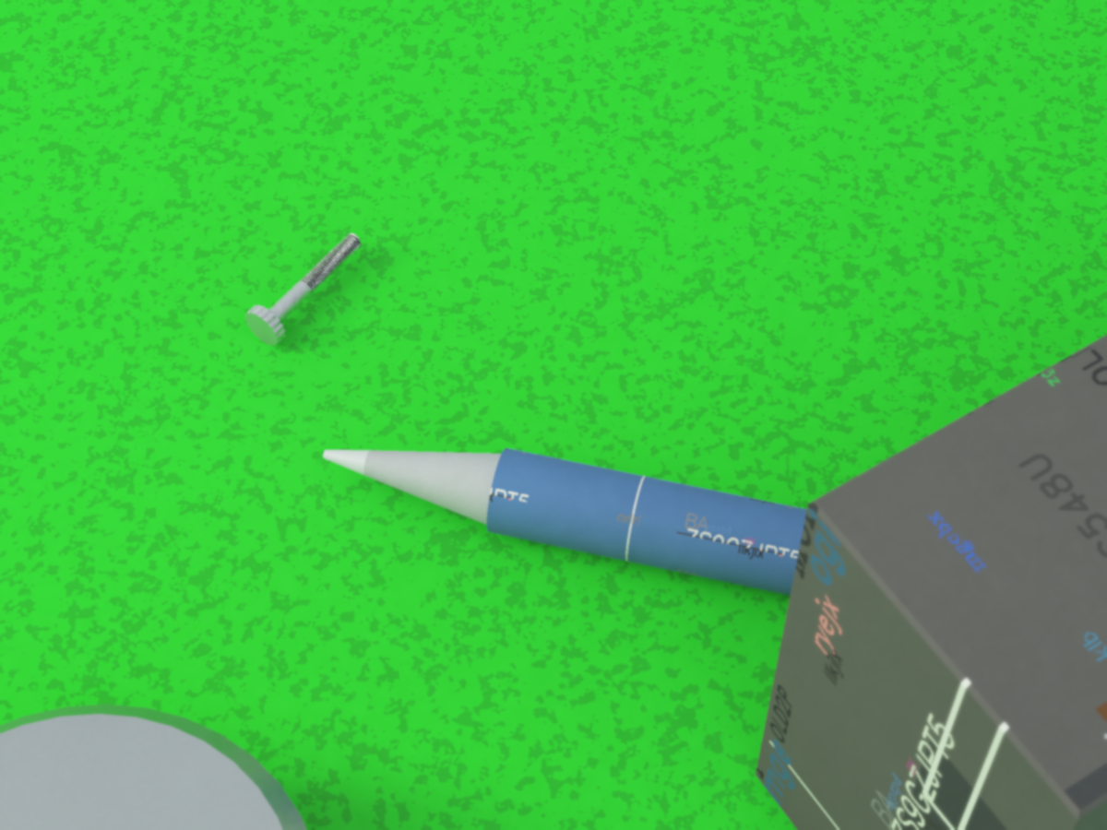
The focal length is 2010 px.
- does the camera sit more than 30 in from the bolt seen at (274, 316)
Answer in JSON.
- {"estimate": false}
- What's the range from the camera to the marker seen at (601, 511) in inches? Answer in JSON.
- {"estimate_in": 15.9}
- Quick one: the spot at pixel (1020, 608) or the spot at pixel (44, 634), which is farther out from the camera? Answer in JSON.
- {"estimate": "spot at pixel (44, 634)"}
